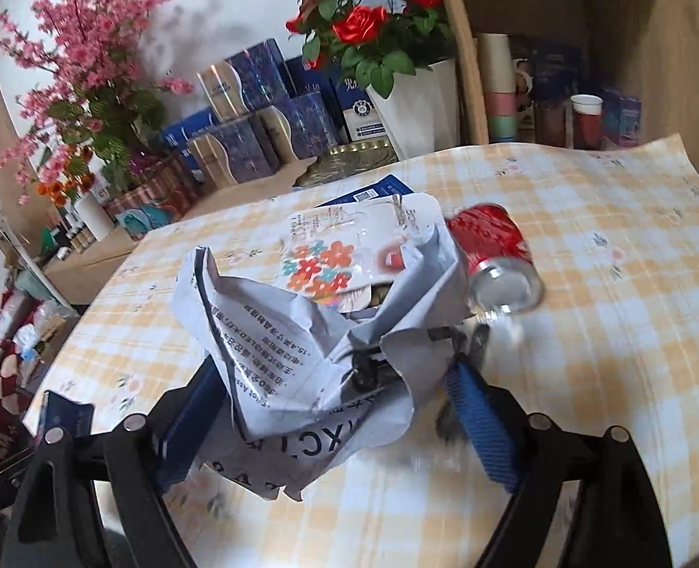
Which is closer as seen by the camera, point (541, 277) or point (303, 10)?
point (541, 277)

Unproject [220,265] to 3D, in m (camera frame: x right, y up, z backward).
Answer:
(-0.186, 0.027, -0.429)

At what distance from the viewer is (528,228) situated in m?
0.311

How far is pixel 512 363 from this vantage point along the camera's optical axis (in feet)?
0.695

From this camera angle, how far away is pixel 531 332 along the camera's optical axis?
225mm

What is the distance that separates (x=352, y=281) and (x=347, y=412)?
0.171 metres

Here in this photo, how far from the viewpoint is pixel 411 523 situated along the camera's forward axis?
0.152 metres

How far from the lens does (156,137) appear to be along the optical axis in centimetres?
79.8

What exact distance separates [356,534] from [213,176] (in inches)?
33.57

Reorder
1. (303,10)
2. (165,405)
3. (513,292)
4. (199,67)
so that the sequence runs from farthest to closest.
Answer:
1. (199,67)
2. (303,10)
3. (513,292)
4. (165,405)

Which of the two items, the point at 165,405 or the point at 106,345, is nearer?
the point at 165,405

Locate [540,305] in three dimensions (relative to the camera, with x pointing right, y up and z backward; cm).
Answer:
(16.7, -2.0, -23.9)

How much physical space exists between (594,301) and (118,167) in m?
1.254

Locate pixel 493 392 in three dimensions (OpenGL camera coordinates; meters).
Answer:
(0.044, -0.033, -0.086)

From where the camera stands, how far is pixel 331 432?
10.3 cm

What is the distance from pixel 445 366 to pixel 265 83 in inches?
28.77

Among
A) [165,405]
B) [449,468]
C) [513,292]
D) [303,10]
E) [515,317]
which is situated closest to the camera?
[165,405]

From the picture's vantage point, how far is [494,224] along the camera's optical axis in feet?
0.856

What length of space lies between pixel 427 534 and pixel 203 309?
181 mm

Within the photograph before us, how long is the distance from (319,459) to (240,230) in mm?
451

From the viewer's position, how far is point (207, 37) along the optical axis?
2.095ft

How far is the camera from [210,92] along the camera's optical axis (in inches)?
24.20

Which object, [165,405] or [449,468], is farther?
[449,468]
